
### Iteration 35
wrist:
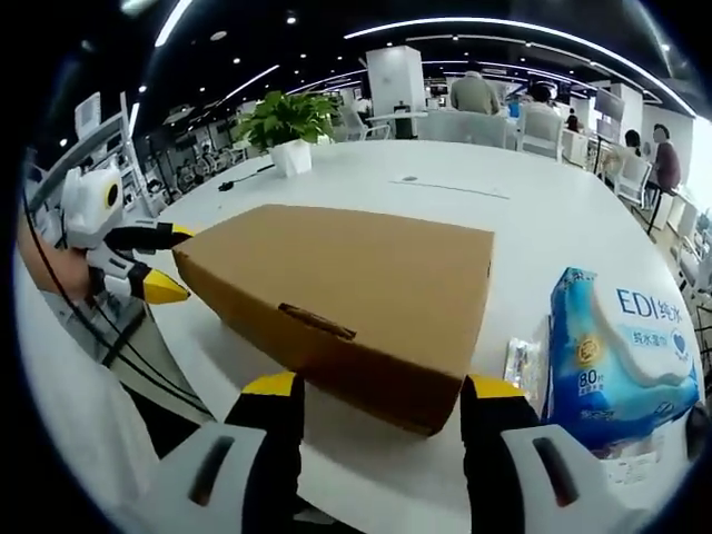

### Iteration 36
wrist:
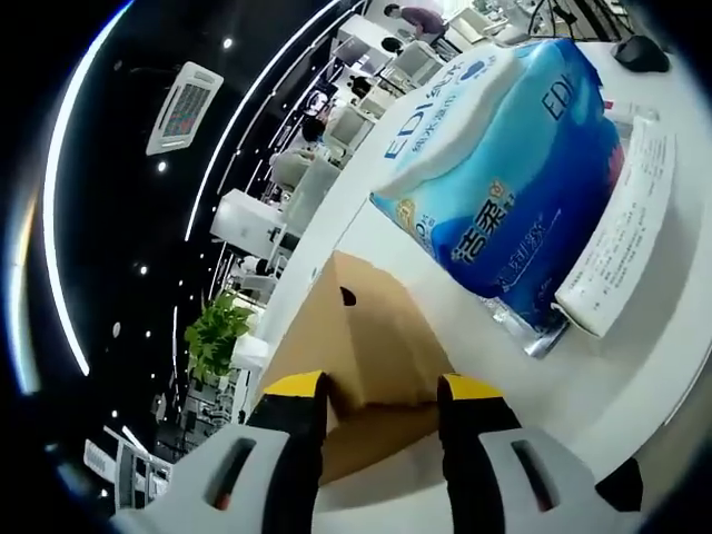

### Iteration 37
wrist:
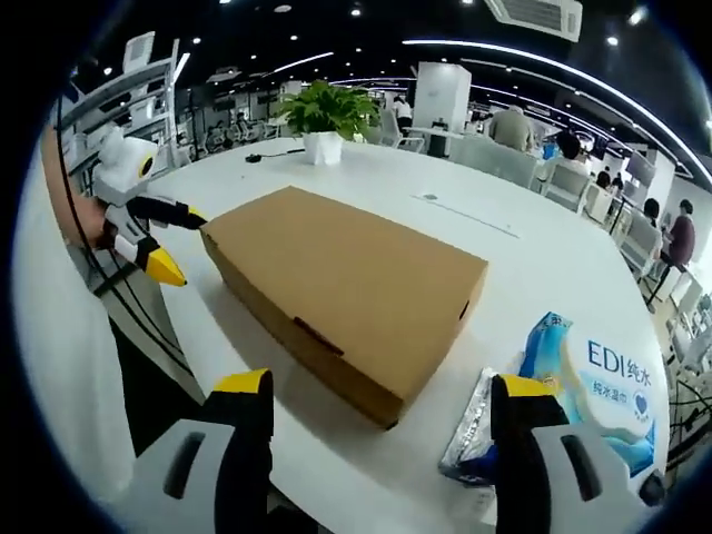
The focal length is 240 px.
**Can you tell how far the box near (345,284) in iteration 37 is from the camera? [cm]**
16.8

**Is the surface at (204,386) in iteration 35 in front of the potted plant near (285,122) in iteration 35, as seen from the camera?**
Yes

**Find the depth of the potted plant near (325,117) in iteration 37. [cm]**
65.2

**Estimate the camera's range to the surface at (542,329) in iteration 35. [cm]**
20.2

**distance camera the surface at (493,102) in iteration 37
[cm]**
433.8

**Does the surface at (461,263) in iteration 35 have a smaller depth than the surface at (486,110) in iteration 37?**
Yes

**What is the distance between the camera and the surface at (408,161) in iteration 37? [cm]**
92.6

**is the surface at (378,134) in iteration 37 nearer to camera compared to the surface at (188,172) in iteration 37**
No

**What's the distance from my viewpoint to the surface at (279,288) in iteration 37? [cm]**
16.2

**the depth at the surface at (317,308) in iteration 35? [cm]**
10.5

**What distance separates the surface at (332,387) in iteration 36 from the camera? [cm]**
11.0

